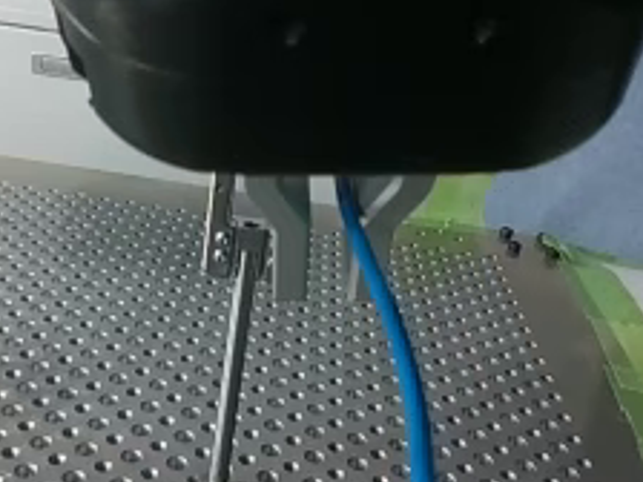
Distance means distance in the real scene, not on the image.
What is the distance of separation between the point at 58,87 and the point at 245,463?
2.878 feet

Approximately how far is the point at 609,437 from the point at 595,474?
3.9 cm

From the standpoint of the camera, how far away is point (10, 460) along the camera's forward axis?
0.36m

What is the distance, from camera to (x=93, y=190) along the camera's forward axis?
0.67m

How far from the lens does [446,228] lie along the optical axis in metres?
0.72

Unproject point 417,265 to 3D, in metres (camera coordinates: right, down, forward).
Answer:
(0.069, 0.018, 0.633)

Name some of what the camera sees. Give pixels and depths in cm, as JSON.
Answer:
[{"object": "thin post", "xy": [228, 383], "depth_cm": 33.3}]

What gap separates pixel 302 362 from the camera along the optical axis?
475 millimetres

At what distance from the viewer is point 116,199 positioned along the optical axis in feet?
2.17

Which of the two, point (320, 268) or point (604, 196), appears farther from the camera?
point (604, 196)

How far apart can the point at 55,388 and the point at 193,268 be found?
171mm

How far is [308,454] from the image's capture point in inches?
15.75

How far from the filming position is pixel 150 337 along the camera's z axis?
18.60 inches

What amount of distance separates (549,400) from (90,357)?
9.73 inches

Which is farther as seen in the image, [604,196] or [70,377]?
[604,196]

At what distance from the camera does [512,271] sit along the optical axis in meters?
0.65

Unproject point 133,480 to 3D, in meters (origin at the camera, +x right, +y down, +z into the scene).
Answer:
(-0.078, 0.100, 0.359)

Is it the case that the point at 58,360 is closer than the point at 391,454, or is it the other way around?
the point at 391,454
